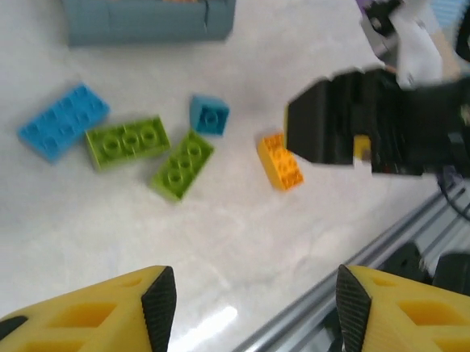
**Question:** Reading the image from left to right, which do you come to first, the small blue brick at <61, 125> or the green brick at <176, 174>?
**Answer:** the small blue brick

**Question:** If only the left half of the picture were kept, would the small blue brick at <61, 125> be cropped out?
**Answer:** no

